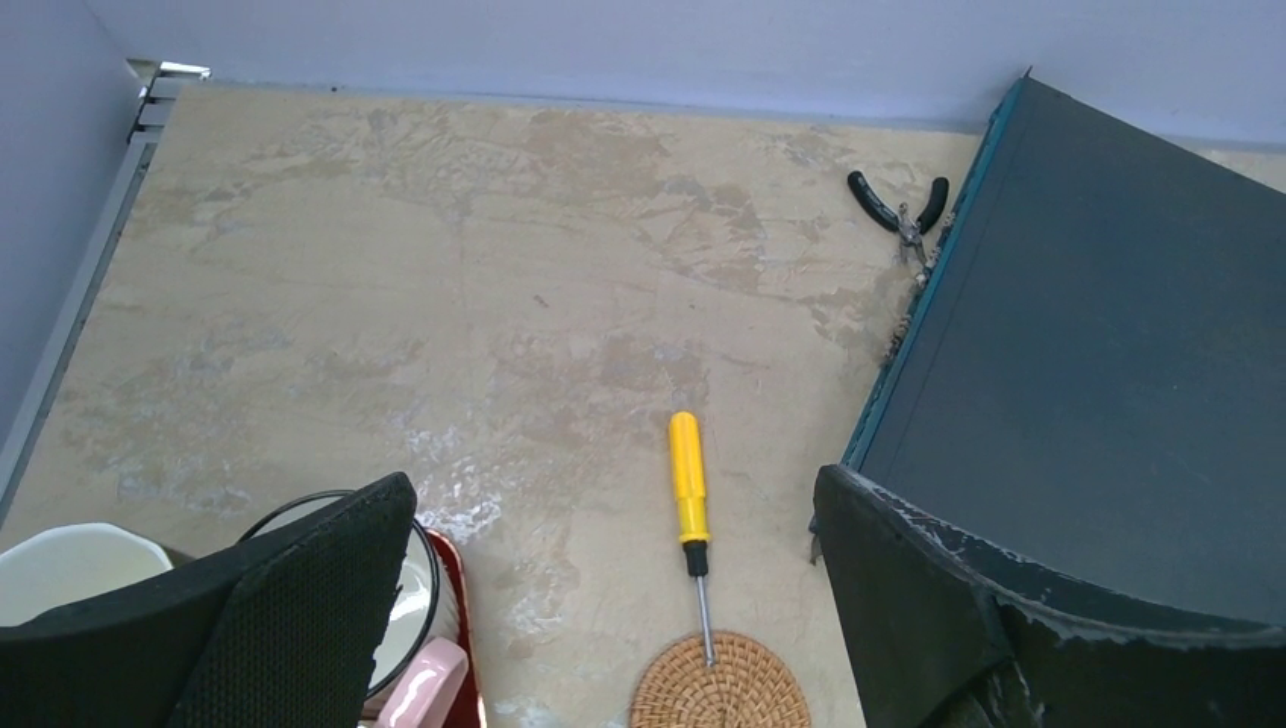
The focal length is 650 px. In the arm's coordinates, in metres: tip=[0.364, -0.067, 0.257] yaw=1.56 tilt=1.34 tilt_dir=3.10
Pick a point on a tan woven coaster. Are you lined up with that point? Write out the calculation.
Tan woven coaster: at (743, 693)
Where the gripper would land if it went straight down: (586, 627)
Error right in the picture ≈ 0.085 m
Error up in the picture ≈ -0.033 m
Picture right, in the arm's axes = (cos(yaw), sin(yaw)) = (cos(1.56), sin(1.56)) = (0.011, 1.000)
Picture up, in the arm's axes = (-sin(yaw), cos(yaw)) = (-1.000, 0.011)
Move = error right × picture right + error up × picture up = 0.085 × (0.011, 1.000) + (-0.033) × (-1.000, 0.011) = (0.034, 0.085) m
Goal = tip + move = (0.364, -0.067) + (0.034, 0.085) = (0.398, 0.018) m
Distance to move = √(0.034² + 0.085²) = 0.092 m
Lined up (within 0.02 m)? 0.092 ≥ 0.02, so no
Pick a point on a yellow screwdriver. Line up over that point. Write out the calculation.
Yellow screwdriver: at (684, 440)
Where the gripper would land if it went straight down: (586, 627)
Error right in the picture ≈ 0.054 m
Error up in the picture ≈ 0.107 m
Picture right, in the arm's axes = (cos(yaw), sin(yaw)) = (cos(1.56), sin(1.56)) = (0.011, 1.000)
Picture up, in the arm's axes = (-sin(yaw), cos(yaw)) = (-1.000, 0.011)
Move = error right × picture right + error up × picture up = 0.054 × (0.011, 1.000) + 0.107 × (-1.000, 0.011) = (-0.106, 0.055) m
Goal = tip + move = (0.364, -0.067) + (-0.106, 0.055) = (0.258, -0.012) m
Distance to move = √((-0.106)² + 0.055²) = 0.119 m
Lined up before the move (within 0.02 m)? 0.119 ≥ 0.02, so no
